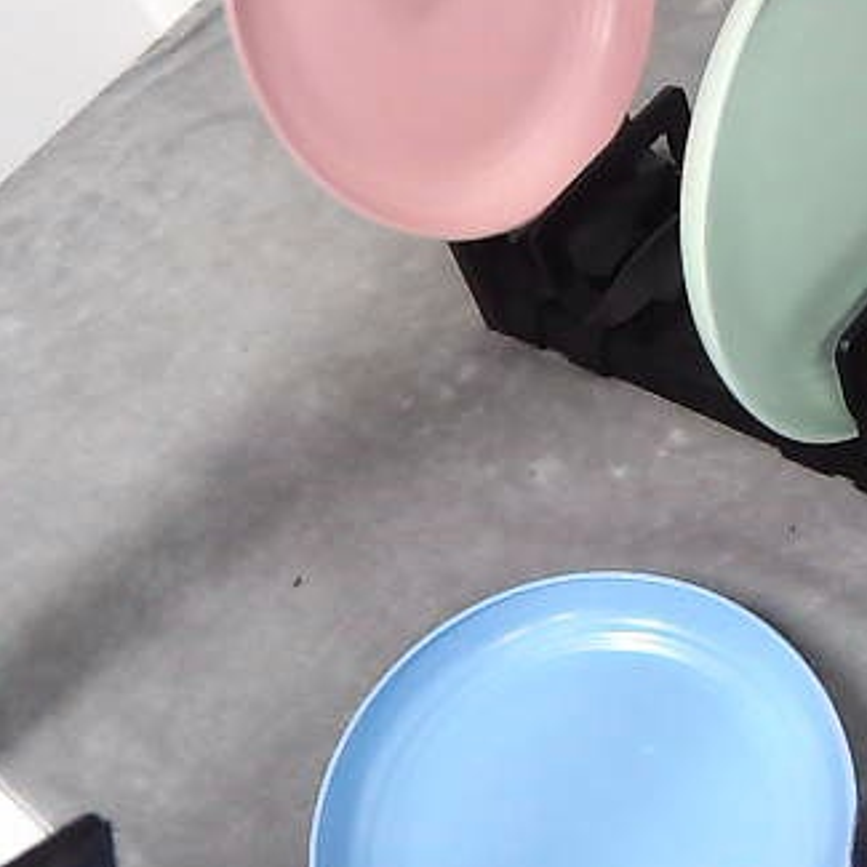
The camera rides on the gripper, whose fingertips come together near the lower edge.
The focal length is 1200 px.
How big is the sideways gap from the hand to the blue plate @ x=582, y=820, and which way in centimetres?
right: 3.6
What left-right and up-down translation of the end effector aligns it with the pink plate @ x=446, y=70, leaving depth alone in centimetres?
left: 1.4, then up: 8.1
I need the approach-axis distance from the fingertips to the pink plate @ x=446, y=70. I need it in centimetres. Digits only.
42.3
tcp to the blue plate @ x=582, y=820 along the approach axis, how far
I need it in centimetres. Digits only.
27.2
